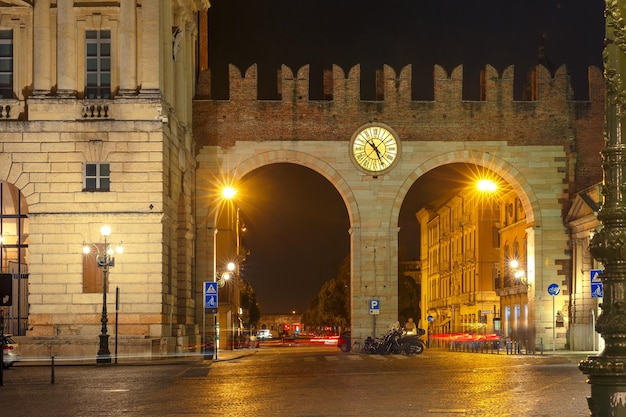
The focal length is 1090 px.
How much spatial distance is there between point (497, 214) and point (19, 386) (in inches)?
2046

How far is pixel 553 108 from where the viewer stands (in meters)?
45.2

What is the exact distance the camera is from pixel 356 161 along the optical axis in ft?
146

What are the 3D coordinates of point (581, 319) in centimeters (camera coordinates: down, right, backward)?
(444, 1073, -4372)

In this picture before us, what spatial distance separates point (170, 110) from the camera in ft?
124

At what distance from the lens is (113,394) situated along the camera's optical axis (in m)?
19.6

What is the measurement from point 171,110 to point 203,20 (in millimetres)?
14258

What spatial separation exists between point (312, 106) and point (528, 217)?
10099 mm

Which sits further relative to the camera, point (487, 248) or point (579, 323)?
point (487, 248)

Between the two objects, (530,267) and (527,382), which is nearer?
(527,382)

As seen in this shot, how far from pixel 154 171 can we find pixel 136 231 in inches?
79.9

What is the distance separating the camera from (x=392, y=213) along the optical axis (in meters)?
44.6

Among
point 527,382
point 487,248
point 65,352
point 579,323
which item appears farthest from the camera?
point 487,248

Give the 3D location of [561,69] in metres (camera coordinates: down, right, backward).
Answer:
(-5.76, 10.29, -45.31)

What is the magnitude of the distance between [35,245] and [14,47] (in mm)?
6898

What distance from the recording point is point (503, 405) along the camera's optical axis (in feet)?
53.3

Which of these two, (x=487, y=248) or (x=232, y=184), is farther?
(x=487, y=248)

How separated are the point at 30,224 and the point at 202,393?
1765 centimetres

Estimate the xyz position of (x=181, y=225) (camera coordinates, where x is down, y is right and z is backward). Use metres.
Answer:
(0.66, -5.07, -42.19)

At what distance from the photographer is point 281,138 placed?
44.4 m

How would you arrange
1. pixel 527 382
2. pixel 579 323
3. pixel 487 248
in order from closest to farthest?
pixel 527 382 < pixel 579 323 < pixel 487 248

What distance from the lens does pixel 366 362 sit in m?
32.2

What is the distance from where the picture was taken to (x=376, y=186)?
4466 cm
